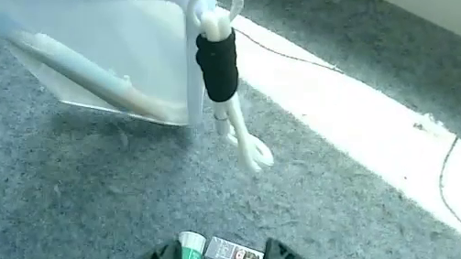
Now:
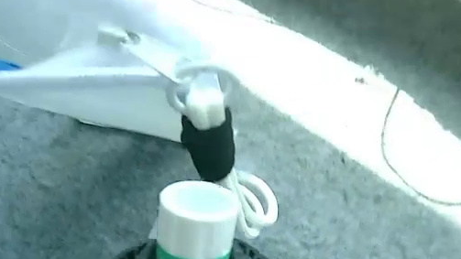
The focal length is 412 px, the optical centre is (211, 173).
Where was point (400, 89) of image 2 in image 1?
[458, 138]
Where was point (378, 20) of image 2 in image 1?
[437, 75]
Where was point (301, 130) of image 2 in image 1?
[358, 166]
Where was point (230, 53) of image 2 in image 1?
[294, 93]
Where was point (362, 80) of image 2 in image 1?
[420, 126]
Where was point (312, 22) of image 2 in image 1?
[372, 72]
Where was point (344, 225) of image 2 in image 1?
[399, 257]
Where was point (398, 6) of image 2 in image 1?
[456, 64]
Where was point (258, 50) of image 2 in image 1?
[321, 93]
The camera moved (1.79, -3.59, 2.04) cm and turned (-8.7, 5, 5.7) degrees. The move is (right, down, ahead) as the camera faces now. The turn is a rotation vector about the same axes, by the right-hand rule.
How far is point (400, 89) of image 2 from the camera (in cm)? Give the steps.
In image 1: (458, 138)
Lens distortion: small
Without the rotation = (458, 138) rotated by (8.7, -5, -5.7) degrees = (410, 54)
Parallax in y = 54 - 89 = -35 px
Pixels from centre = 54 - 173 = -119 px
Depth = (focal length * move down - pixels from centre * move ahead) / parallax = (412 * (-3.59) - (-119) * 2.04) / (-35) = (-1479.08 - (-242.76)) / (-35) = -1236.32 / (-35) = 35.3 cm
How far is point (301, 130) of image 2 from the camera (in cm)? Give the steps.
In image 1: (358, 166)
Lens distortion: small
Without the rotation = (358, 166) rotated by (8.7, -5, -5.7) degrees = (316, 91)
Parallax in y = 91 - 130 = -39 px
Pixels from centre = 91 - 173 = -82 px
Depth = (focal length * move down - pixels from centre * move ahead) / parallax = (412 * (-3.59) - (-82) * 2.04) / (-39) = (-1479.08 - (-167.28)) / (-39) = -1311.8 / (-39) = 33.6 cm
